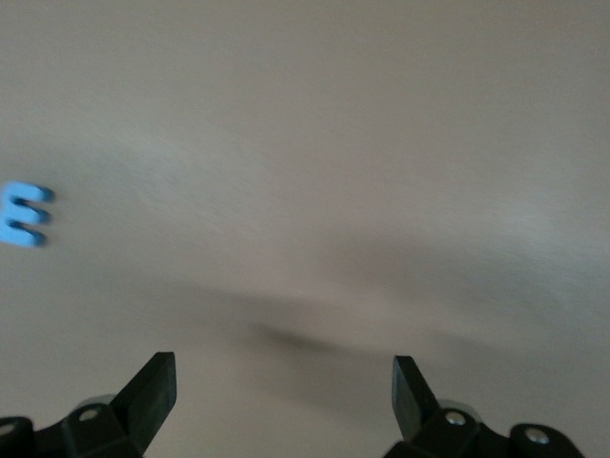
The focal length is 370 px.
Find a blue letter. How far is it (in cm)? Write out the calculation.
Position in the image: (24, 214)
Edges: (17, 245), (28, 183)
Span in pixels = sqrt((28 - 17)^2 + (245 - 183)^2) = 63 px
Physical span ≈ 3.7 cm
Distance from the camera = focal length * physical span / span in pixels = 370 * 3.7 / 63 = 21.7 cm
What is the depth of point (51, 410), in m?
0.23
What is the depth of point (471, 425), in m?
0.10
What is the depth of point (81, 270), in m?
0.22
